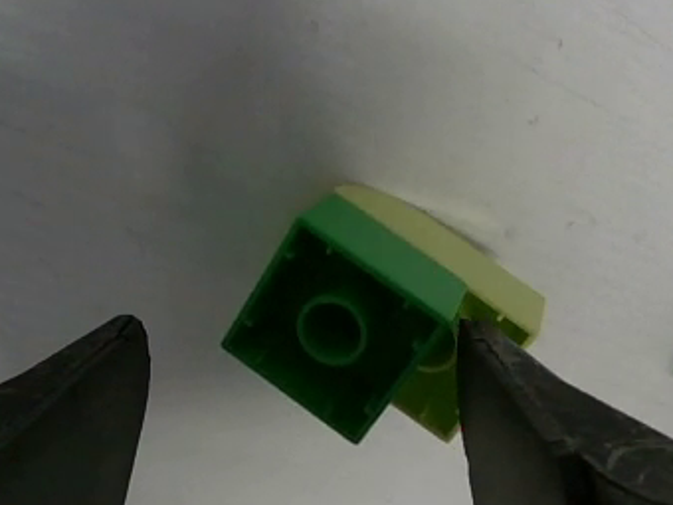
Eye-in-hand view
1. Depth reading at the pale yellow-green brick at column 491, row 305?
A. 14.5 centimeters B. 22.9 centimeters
A
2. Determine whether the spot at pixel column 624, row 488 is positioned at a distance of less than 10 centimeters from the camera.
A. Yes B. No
A
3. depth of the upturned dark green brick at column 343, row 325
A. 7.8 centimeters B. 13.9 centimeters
B
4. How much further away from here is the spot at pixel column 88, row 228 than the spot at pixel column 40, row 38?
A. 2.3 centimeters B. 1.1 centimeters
A
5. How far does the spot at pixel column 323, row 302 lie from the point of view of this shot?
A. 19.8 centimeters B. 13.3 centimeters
B
